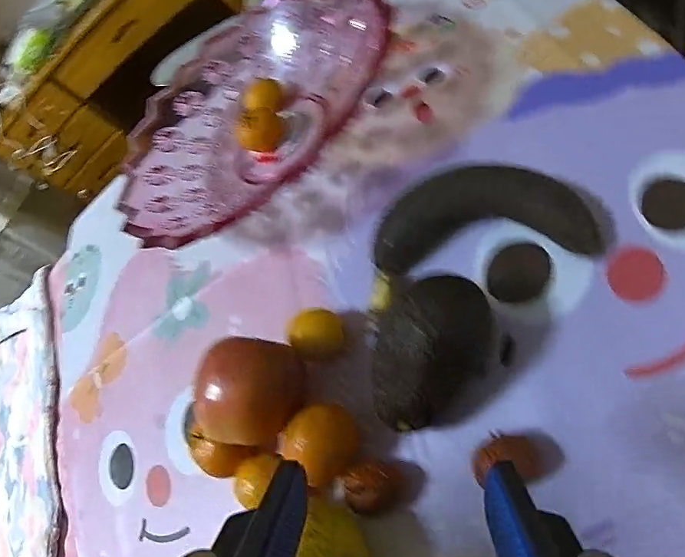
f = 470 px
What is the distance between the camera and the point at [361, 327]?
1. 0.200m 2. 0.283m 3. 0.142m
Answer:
2
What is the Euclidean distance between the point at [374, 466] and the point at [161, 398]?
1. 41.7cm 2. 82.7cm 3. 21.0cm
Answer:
3
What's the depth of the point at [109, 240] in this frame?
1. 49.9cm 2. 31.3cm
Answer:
1
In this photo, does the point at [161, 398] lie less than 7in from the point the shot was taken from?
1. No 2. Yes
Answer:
1
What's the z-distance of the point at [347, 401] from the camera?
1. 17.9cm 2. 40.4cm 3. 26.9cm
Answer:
3
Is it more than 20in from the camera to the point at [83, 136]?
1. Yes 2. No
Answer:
1
